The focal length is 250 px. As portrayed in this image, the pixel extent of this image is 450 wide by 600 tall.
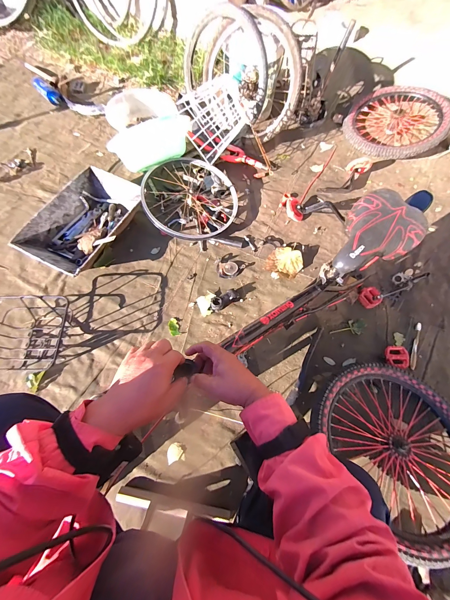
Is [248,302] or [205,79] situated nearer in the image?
[248,302]

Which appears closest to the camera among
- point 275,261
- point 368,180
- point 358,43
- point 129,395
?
point 129,395

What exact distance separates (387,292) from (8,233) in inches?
61.89

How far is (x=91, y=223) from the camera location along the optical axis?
1072mm

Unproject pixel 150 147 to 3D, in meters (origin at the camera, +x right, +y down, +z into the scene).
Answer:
(-0.316, -0.649, 1.055)

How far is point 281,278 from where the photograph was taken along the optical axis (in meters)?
1.012

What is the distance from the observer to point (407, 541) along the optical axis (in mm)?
593

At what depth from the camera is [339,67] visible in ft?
4.557

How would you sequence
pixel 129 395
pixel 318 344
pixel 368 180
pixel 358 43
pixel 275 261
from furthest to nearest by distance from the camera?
pixel 358 43
pixel 368 180
pixel 275 261
pixel 318 344
pixel 129 395

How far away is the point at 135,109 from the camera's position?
1253 millimetres

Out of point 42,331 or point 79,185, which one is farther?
point 79,185

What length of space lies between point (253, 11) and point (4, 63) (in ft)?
4.654

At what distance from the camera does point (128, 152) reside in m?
1.047

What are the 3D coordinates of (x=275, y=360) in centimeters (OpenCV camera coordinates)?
(17.7, 21.4, 87.8)

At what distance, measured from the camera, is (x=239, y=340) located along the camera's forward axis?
1.719 ft

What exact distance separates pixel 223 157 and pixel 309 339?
96.3 cm

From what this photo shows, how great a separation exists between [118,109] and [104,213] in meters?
0.541

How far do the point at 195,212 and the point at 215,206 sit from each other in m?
0.103

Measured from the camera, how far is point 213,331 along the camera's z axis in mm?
922

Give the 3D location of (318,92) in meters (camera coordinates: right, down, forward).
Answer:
(0.488, -1.083, 1.294)

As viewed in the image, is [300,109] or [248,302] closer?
[248,302]

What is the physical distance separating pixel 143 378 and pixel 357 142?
1510 mm

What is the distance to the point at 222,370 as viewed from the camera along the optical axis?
0.405 meters
